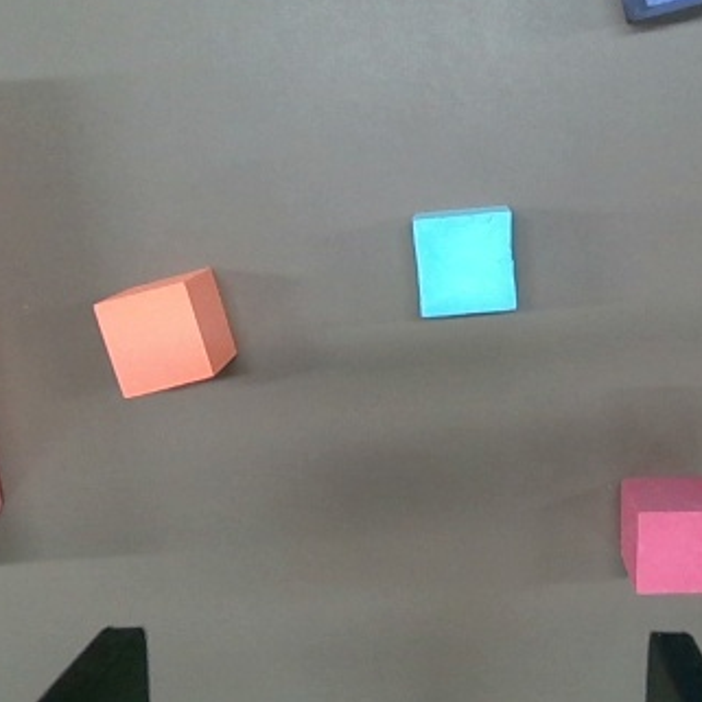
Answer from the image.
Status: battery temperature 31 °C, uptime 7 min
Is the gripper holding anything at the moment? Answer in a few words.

No, nothing

Measured side to side, is the free blue block near (469, 261) larger than 10 centimetres? Yes or no?

no

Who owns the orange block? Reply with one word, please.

Unknown

How wide should I open the fingers to get around the orange cube near (167, 333)?

8 centimetres

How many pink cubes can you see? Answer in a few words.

Just one

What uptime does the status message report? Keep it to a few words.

7 min

